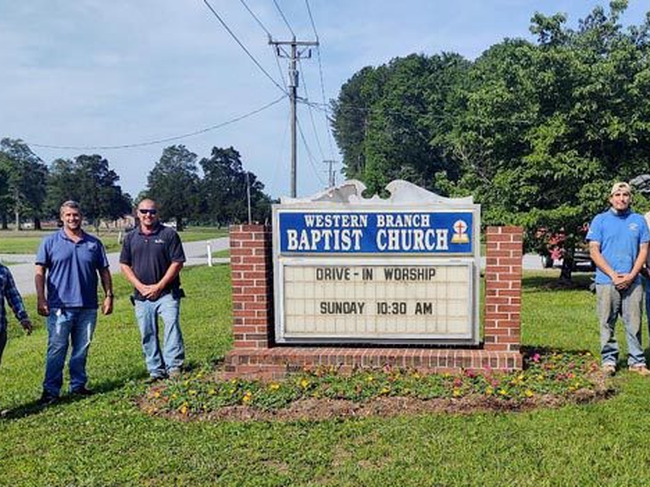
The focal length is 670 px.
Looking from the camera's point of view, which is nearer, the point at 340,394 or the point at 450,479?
the point at 450,479

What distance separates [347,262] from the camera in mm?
5771

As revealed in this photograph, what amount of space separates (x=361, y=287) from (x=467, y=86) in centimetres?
5335

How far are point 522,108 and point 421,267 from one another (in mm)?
7956

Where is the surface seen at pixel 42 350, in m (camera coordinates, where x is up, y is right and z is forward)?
(-1.29, -3.37, 8.55)

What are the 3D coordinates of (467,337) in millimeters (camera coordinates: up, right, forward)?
(-805, 1215, 5621)

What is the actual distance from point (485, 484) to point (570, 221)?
8833 mm

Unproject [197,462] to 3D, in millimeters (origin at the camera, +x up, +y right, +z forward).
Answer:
(-1300, -741, 4096)

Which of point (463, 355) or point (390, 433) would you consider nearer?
point (390, 433)

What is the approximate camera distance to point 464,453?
3959mm

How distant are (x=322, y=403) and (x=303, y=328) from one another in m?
1.03

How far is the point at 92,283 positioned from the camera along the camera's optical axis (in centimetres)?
578

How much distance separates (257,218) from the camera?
81415 millimetres

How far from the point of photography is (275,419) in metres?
4.83

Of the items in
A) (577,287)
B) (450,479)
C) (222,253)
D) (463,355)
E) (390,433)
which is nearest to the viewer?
(450,479)

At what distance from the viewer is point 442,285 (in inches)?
222

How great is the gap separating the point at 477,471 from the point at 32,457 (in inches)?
108

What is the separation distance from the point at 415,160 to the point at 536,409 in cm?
5772

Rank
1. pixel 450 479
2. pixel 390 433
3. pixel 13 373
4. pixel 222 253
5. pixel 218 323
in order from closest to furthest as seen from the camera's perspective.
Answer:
pixel 450 479 < pixel 390 433 < pixel 13 373 < pixel 218 323 < pixel 222 253

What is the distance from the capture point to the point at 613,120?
11151 millimetres

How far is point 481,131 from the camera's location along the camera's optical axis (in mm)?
12904

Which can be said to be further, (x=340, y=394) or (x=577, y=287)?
(x=577, y=287)

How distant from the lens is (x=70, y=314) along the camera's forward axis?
5701 mm
